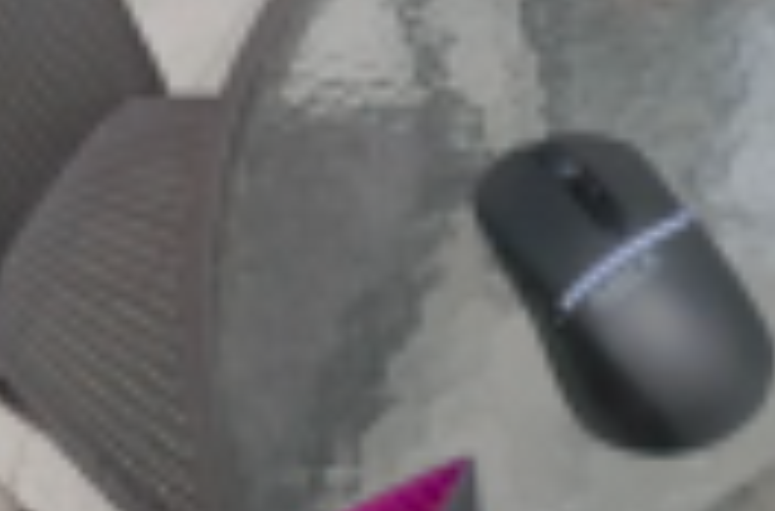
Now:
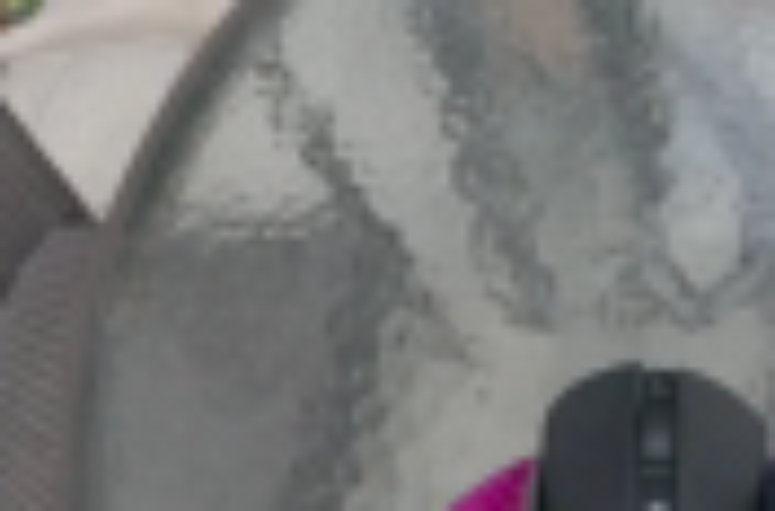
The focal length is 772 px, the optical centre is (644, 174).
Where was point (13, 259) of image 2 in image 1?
[87, 119]
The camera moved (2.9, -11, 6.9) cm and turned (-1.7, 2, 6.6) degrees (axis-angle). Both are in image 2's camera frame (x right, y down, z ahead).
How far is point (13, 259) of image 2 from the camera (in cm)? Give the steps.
Match in image 1: (87, 119)
Lens distortion: too large to triangulate
Depth ≈ 66.9 cm
